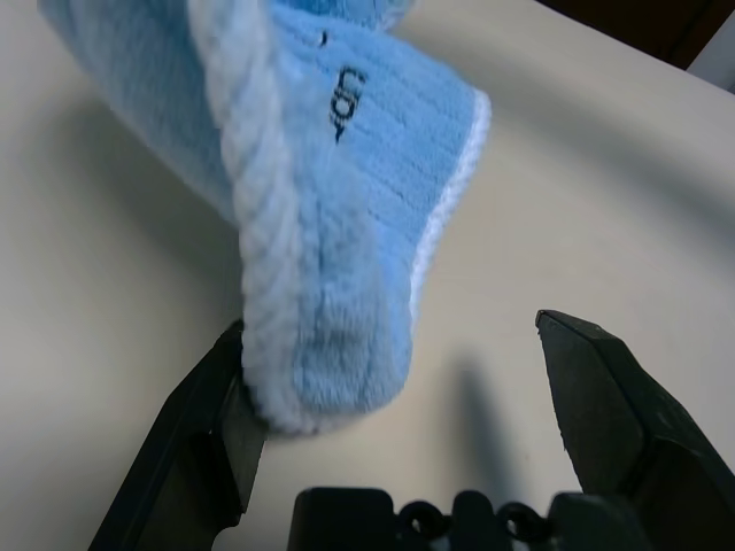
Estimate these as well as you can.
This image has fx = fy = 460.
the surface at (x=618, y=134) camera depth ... 335 mm
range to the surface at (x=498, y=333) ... 163 mm
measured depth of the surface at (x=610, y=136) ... 331 mm
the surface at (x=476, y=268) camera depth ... 184 mm
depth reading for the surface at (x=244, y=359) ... 95 mm
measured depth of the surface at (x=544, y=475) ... 131 mm
